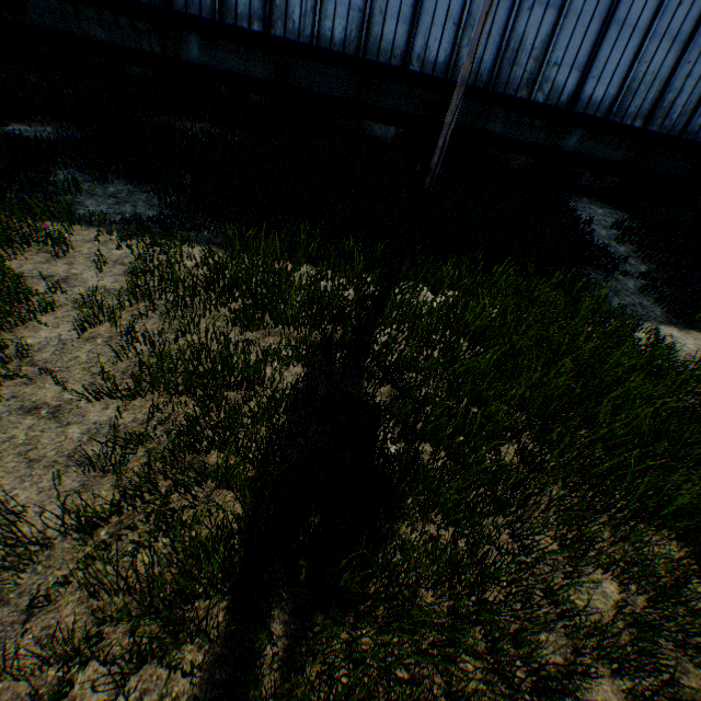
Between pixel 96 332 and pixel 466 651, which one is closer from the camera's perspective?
pixel 466 651

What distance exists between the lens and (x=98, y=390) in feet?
11.8

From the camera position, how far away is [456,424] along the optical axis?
3510mm

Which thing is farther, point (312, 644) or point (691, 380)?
point (691, 380)

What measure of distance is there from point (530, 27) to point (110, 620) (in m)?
16.1

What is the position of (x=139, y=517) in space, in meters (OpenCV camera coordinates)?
(-1.72, 1.36, 2.86)

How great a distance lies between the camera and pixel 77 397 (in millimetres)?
3500

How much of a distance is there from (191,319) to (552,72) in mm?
13968

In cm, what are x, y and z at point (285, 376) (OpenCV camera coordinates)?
(-78, 31, 420)

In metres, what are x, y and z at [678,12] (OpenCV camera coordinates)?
(10.00, -10.30, 10.69)

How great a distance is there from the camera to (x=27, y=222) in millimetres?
4840

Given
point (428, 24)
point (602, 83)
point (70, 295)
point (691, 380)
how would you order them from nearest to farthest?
point (70, 295) < point (691, 380) < point (428, 24) < point (602, 83)

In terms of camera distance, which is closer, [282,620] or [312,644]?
[312,644]

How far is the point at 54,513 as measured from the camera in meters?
2.50

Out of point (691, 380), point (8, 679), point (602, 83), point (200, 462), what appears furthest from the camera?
point (602, 83)

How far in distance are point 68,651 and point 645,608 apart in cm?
446

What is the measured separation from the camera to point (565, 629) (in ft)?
8.77

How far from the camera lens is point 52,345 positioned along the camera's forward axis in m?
3.88

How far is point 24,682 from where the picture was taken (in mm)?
2121

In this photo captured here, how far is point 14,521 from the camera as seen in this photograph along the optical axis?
2.38 m

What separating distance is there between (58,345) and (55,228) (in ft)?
7.29

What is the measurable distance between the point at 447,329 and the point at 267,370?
2.75 m

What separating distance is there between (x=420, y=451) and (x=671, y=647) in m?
2.53
